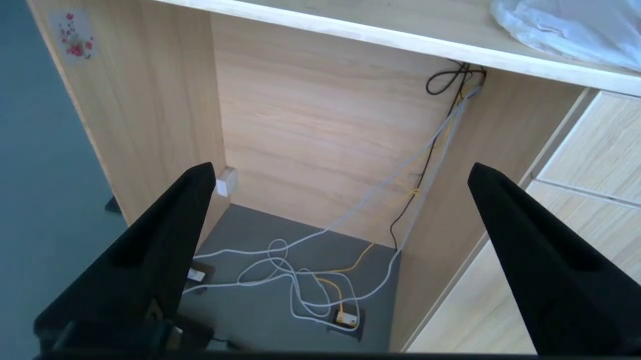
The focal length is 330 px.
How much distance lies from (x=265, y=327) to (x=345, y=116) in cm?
68.6

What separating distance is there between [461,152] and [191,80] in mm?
683

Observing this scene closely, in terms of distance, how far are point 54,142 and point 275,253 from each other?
124.0cm

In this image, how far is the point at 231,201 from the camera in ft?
4.300

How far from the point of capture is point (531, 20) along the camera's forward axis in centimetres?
34.8

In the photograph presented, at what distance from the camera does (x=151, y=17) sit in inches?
24.71

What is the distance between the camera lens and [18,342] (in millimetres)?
960

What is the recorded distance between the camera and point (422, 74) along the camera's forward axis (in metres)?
0.802

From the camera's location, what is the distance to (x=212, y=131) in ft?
3.283

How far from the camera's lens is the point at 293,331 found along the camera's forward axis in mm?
1008

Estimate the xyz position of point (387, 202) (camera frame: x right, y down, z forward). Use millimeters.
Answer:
(234, 56, 1109)

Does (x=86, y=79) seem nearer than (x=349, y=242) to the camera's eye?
Yes

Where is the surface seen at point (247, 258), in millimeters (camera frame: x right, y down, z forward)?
(-250, 258, 1161)

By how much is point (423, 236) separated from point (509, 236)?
86.8cm

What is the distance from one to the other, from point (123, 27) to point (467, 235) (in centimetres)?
71.7

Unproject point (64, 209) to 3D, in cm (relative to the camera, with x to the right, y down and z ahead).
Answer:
(-101.5, 9.3, 129.5)

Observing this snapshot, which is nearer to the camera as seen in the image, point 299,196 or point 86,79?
point 86,79

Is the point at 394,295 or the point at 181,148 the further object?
the point at 394,295

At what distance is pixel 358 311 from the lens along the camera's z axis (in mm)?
1053

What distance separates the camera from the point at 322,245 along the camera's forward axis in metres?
1.210

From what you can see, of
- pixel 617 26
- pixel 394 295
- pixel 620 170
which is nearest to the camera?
pixel 617 26

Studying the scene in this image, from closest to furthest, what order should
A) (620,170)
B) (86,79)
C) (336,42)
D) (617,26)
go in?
(617,26) < (620,170) < (86,79) < (336,42)

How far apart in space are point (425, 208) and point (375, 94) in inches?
14.90
